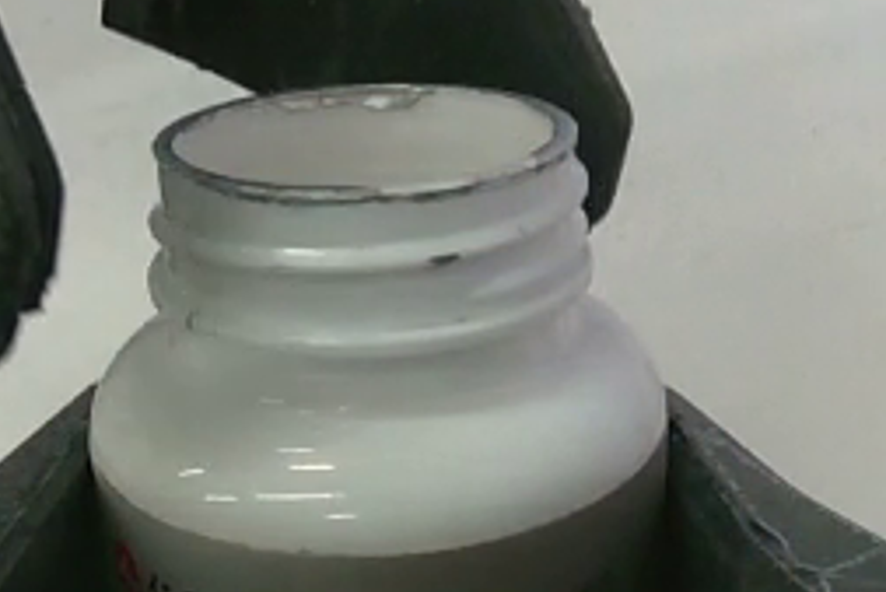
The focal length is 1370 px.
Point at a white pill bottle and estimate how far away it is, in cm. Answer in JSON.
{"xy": [383, 436], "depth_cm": 9.9}
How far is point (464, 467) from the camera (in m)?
0.099
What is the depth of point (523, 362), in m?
0.104
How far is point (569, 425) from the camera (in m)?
0.104
